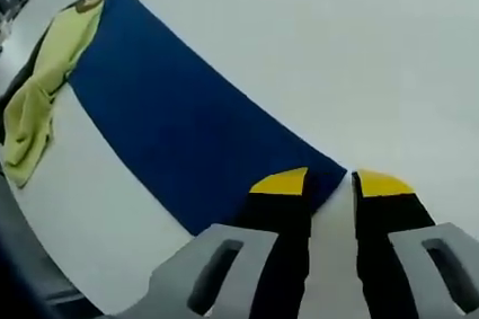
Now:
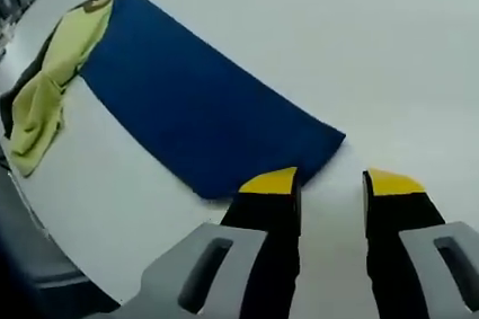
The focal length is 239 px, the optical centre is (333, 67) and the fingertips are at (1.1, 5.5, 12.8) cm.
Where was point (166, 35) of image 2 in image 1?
[153, 39]
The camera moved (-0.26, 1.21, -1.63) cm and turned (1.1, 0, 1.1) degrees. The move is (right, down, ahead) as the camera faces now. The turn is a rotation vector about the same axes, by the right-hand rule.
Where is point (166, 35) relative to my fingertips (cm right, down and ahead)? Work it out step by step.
Same point in image 1: (153, 39)
Lens distortion: too large to triangulate
Depth ≈ 20.4 cm
Right of the camera ≈ -17.5 cm
Down from the camera ≈ -3.3 cm
Offset = (right, down, depth) - fingertips = (-17.5, -3.3, 20.4) - (1.1, 5.5, 12.8) = (-18.6, -8.8, 7.6) cm
Between the fingers? no
